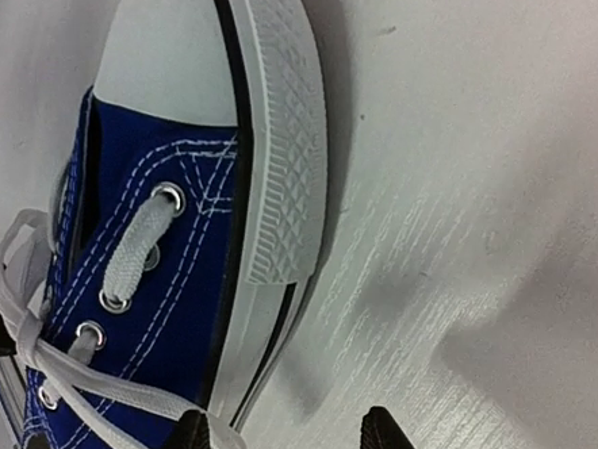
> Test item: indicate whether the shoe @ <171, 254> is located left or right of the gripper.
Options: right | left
left
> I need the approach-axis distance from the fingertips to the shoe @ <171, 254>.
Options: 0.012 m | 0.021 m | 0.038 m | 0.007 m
0.038 m
